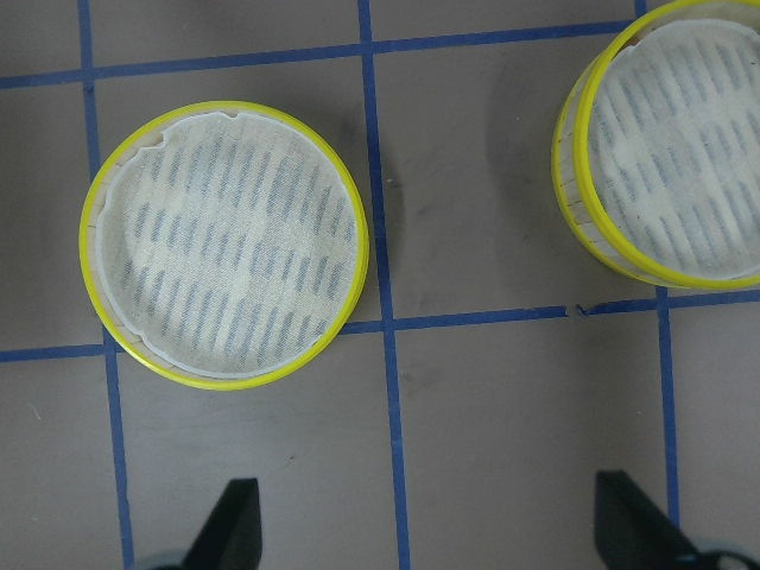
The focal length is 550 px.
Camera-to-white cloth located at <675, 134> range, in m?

Approximately 0.453 m.

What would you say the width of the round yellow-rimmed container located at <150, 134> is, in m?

Something like 0.217 m.

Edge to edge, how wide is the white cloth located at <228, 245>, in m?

Around 0.200 m, I'd say.

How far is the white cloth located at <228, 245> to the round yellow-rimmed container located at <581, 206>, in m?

Approximately 0.281 m.

